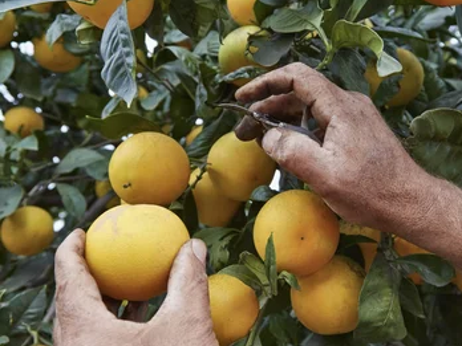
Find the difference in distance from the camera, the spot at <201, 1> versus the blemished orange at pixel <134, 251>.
With the blemished orange at pixel <134, 251> set to zero depth, the spot at <201, 1> sits at 5.5 inches.

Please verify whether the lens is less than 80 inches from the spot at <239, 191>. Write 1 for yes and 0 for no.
1

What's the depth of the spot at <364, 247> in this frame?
The distance from the camera to the spot at <364, 247> is 39.3 inches.

